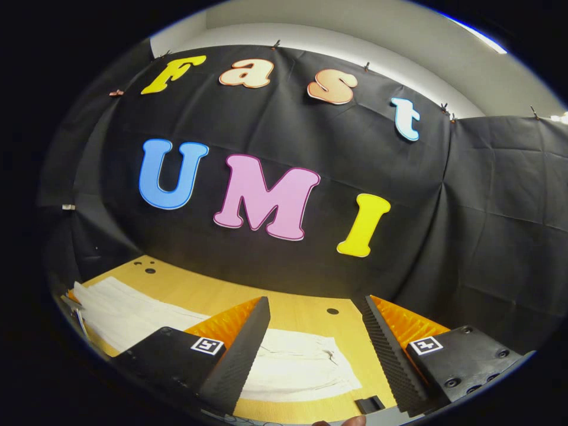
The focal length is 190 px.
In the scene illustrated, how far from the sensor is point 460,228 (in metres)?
0.623

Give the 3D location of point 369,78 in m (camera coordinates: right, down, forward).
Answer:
(0.400, -0.816, 0.679)

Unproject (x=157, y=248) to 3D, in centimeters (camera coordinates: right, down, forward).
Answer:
(-63.9, 18.6, 77.8)

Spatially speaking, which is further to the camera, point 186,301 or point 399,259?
point 399,259

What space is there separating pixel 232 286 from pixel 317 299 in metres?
0.416

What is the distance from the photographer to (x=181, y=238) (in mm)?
751

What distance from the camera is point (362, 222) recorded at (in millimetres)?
756

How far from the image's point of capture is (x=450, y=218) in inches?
27.34

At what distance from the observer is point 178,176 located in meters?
0.678

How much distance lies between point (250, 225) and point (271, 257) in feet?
0.573

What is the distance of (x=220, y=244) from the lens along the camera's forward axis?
2.484 ft

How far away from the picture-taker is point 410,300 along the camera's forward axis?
0.738 metres

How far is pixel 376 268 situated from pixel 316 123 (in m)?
0.808

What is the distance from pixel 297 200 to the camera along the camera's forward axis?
0.722 m

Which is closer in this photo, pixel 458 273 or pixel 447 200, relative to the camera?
pixel 458 273

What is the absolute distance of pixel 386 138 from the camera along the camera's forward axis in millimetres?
708

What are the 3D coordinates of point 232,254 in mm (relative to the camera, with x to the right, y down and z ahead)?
(-222, 197, 771)

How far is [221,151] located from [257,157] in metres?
0.145

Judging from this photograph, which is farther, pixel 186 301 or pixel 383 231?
pixel 383 231

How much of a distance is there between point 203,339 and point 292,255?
0.722 meters

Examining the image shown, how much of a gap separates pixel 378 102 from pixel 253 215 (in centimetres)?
84.1
